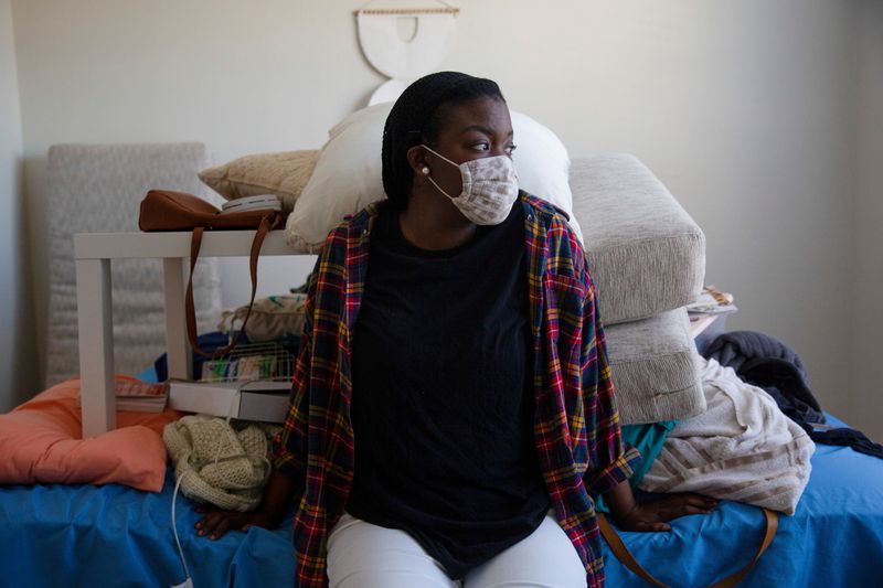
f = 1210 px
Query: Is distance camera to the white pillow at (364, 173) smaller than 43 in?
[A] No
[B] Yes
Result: A
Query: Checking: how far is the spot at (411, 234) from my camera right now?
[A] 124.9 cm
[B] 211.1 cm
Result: B
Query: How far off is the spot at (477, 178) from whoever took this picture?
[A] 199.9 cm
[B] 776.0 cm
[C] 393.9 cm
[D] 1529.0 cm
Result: A
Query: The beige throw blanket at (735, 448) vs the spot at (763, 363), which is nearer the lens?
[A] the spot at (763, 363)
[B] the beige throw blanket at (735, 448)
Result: B
